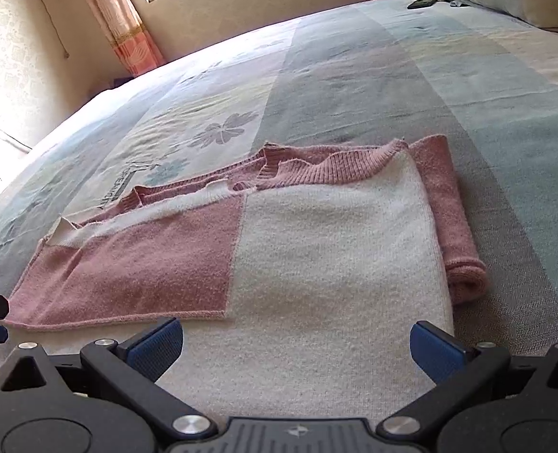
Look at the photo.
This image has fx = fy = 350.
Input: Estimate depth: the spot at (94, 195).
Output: 52.4 centimetres.
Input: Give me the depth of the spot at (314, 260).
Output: 22.9 centimetres.
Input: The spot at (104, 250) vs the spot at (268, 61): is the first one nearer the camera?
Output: Yes.
